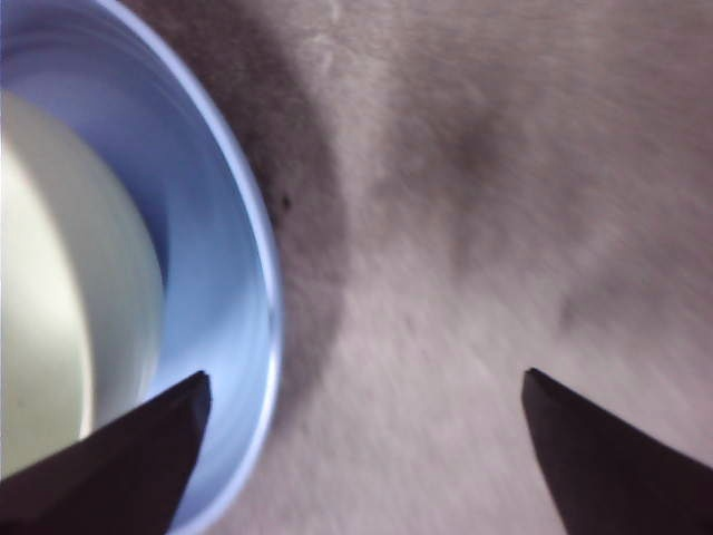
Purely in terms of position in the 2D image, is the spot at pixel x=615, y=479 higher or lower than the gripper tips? Lower
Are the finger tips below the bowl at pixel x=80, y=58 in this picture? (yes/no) Yes
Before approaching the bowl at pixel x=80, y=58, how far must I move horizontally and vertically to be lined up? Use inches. Left: 3.9 inches / up: 3.0 inches
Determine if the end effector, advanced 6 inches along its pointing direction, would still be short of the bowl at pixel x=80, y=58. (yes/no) No
